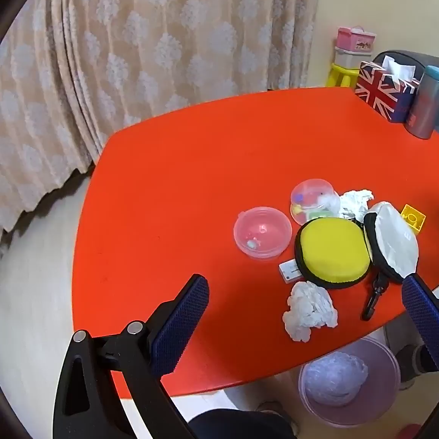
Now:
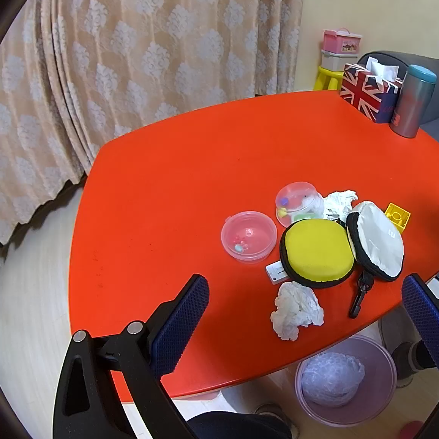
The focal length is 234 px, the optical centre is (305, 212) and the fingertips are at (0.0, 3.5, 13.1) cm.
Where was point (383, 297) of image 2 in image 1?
[396, 299]
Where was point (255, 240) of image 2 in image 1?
[269, 237]
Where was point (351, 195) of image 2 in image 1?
[367, 195]
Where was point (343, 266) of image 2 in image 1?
[358, 267]
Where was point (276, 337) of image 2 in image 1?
[288, 338]
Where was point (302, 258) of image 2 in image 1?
[316, 257]
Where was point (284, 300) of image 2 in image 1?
[297, 300]
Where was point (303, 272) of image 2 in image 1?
[318, 271]
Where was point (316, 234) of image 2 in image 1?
[331, 233]
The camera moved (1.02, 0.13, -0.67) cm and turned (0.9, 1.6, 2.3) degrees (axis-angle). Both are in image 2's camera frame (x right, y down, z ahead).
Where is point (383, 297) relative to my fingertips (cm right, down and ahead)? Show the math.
Match in image 1: (396, 299)
Lens distortion: too large to triangulate
Estimated depth ~ 23.1 cm
Right of the camera ~ 8.4 cm
Down from the camera ~ 9.1 cm
Offset = (right, down, depth) - fingertips = (8.4, 9.1, 23.1) - (0.0, 3.5, 13.1) = (8.4, 5.6, 10.0) cm
Between the fingers? no
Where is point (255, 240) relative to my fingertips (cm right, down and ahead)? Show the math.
Match in image 1: (269, 237)
Lens distortion: small
With the camera's turn undone = (269, 237) rotated by (-0.9, -1.6, -2.3) degrees = (263, 242)
Shift in x = 263 - 255 = 8 px, too small to triangulate
Estimated depth ~ 25.6 cm
Right of the camera = (x - centre x) * depth / focal length = (255 - 305) * 25.6 / 234 = -5.5 cm
Down from the camera = (y - centre y) * depth / focal length = (240 - 212) * 25.6 / 234 = 3.1 cm
Offset = (right, down, depth) - fingertips = (-5.5, 3.1, 25.6) - (0.0, 3.5, 13.1) = (-5.5, -0.4, 12.5) cm
Between the fingers? no
